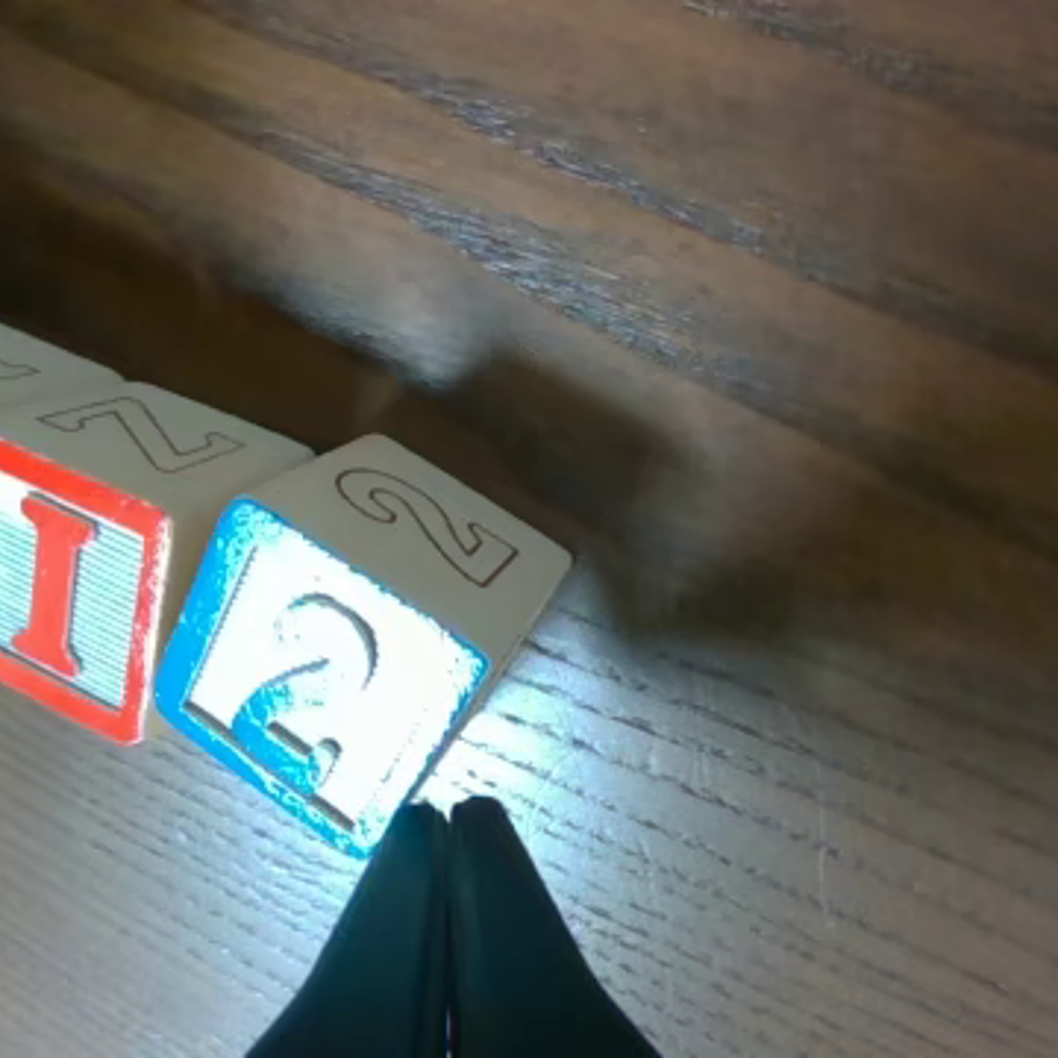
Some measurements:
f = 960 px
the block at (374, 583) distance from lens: 8.6 centimetres.
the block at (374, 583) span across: 2.9 centimetres.
